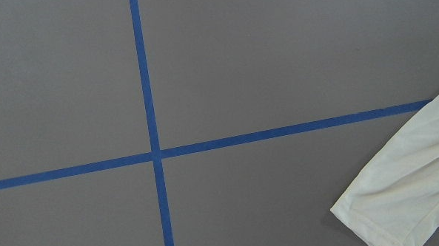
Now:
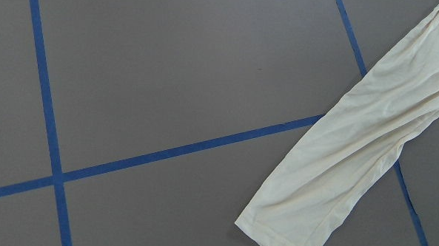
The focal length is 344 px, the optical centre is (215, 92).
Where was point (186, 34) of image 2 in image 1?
[279, 13]
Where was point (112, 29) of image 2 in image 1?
[205, 10]
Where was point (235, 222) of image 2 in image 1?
[331, 209]
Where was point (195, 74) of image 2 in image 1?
[288, 55]
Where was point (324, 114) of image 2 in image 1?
[431, 100]
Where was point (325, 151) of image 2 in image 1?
[432, 140]
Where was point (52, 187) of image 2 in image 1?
[151, 163]
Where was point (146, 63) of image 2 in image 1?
[238, 44]
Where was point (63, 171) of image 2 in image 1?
[161, 147]
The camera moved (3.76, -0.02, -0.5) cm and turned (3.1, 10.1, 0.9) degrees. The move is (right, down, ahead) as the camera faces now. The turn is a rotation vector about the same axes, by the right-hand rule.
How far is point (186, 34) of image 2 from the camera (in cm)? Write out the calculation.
Match in image 1: (279, 13)
Lens distortion: small
Without the rotation = (279, 13) rotated by (-3.1, -10.1, -0.9) degrees = (216, 33)
Shift in x = 216 - 186 = 30 px
Pixels from centre = 216 - 215 = 1 px
Depth = (focal length * move right - pixels from centre * move ahead) / shift = (344 * 3.76 - 1 * (-0.5)) / 30 = (1293.44 - (-0.5)) / 30 = 1293.94 / 30 = 43.1 cm
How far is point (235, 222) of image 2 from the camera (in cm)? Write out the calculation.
Match in image 1: (331, 209)
Lens distortion: small
Without the rotation = (331, 209) rotated by (-3.1, -10.1, -0.9) degrees = (270, 223)
Shift in x = 270 - 235 = 35 px
Pixels from centre = 270 - 215 = 55 px
Depth = (focal length * move right - pixels from centre * move ahead) / shift = (344 * 3.76 - 55 * (-0.5)) / 35 = (1293.44 - (-27.5)) / 35 = 1320.94 / 35 = 37.7 cm
